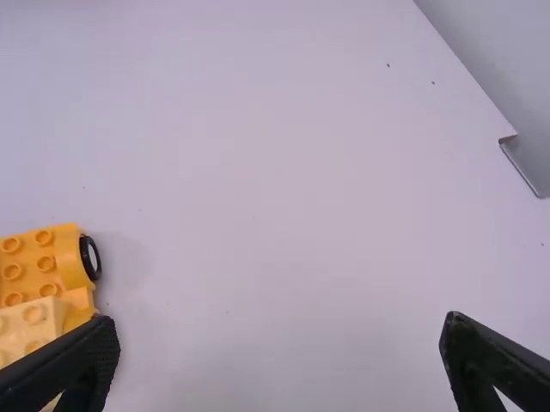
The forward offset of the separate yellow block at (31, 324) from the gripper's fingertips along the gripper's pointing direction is forty-three millimetres.
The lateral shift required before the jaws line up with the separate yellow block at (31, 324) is one hundred twelve millimetres left.
